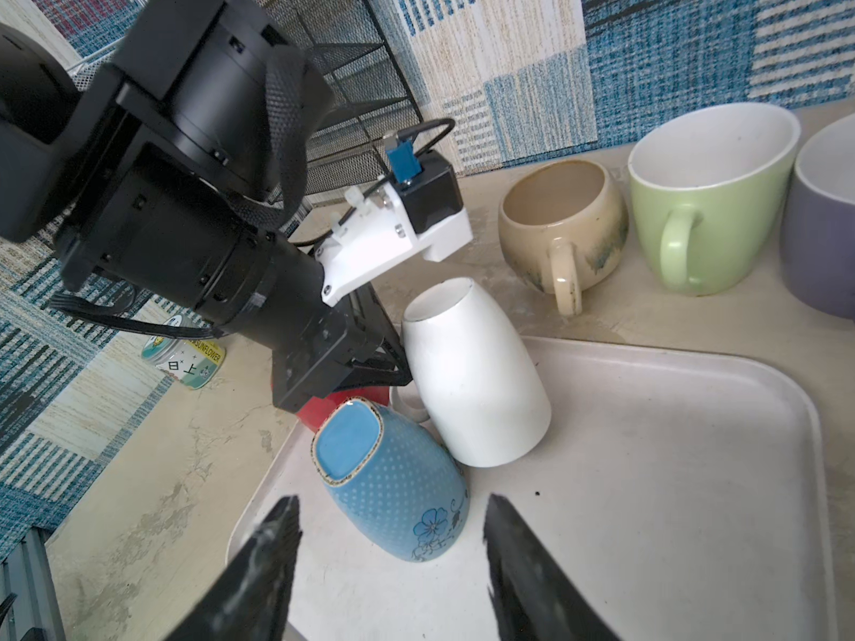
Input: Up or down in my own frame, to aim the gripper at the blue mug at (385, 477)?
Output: To aim directly at the blue mug at (385, 477), the end effector must shift, in its own frame, down.
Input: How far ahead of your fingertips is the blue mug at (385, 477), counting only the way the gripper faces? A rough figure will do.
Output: The fingertips would come level with the blue mug at (385, 477) after a forward move of 0.09 m.
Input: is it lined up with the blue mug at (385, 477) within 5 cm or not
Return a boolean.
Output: False
